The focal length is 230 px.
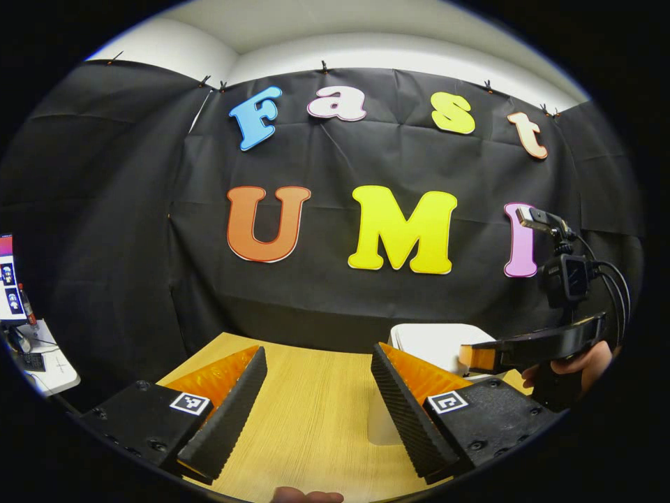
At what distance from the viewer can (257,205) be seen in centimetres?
67.3

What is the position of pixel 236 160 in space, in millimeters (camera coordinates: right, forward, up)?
(-347, 685, 373)

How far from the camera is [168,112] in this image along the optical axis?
495 millimetres

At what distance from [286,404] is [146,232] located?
2.342 feet

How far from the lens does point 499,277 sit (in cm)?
57.7

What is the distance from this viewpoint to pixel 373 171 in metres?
0.662

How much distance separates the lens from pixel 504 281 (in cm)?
57.6

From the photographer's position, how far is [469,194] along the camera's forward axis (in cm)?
61.2

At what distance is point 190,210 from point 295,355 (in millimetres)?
653

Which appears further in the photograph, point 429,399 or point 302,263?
point 302,263

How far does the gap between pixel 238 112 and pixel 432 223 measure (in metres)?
0.861

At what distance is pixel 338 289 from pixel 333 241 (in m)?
0.164

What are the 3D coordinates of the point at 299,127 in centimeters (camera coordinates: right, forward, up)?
(-11.8, 67.3, 49.9)

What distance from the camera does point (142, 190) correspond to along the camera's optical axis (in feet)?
1.641

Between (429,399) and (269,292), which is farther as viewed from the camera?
(269,292)

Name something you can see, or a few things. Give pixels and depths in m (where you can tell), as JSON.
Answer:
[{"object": "wooden table", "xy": [311, 412], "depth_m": 0.380}, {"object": "bin", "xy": [430, 339]}, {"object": "screen", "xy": [4, 279]}]

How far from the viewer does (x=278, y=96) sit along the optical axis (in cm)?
66.1

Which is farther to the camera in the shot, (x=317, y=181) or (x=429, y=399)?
(x=317, y=181)
